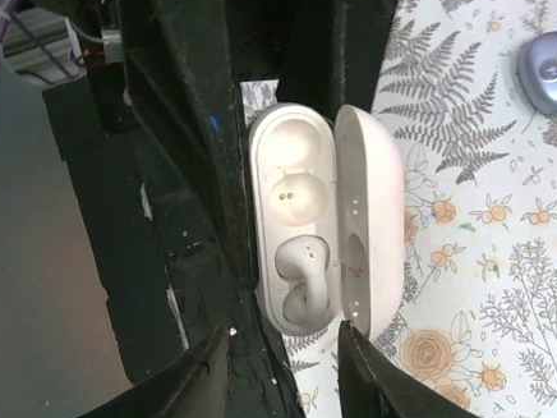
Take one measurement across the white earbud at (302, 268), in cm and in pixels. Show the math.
True span ≈ 2.7 cm
Edges: (302, 235), (302, 325)
Span in the image = 325 − 235 = 90 px
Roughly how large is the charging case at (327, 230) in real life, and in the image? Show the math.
True span ≈ 5.7 cm
Edges: (325, 120), (329, 324)
Span in the image = √((329 − 325)² + (324 − 120)²) = 204 px
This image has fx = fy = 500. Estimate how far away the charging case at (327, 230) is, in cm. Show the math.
Depth = focal length × true span / span in the image = 500 × 5.7 / 204 = 14.0 cm
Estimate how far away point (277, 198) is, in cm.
13.6
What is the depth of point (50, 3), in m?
0.33
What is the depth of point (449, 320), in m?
0.40
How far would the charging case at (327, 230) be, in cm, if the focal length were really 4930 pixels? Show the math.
Depth = focal length × true span / span in the image = 4930 × 5.7 / 204 = 137.8 cm
